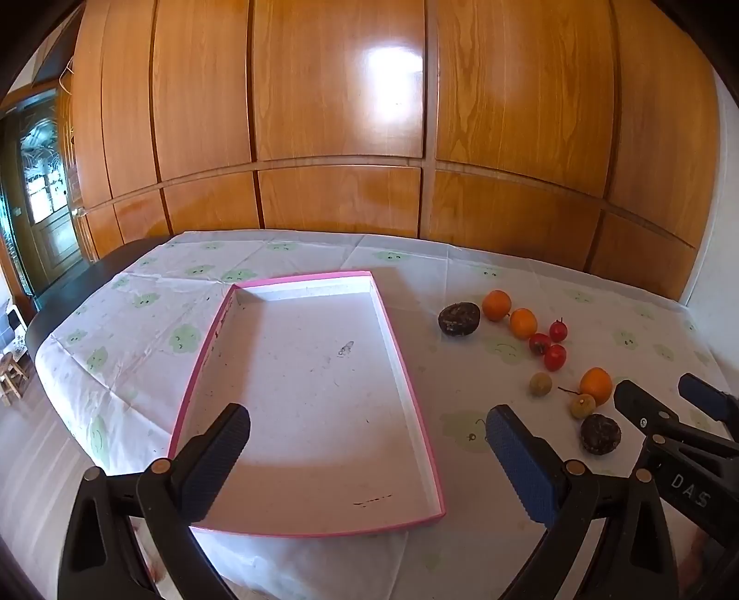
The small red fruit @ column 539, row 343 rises 16 mm from the table.
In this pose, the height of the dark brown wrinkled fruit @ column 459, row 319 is 28 mm.
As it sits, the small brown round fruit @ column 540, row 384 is 16 mm tall.
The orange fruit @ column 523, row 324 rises 22 mm from the table.
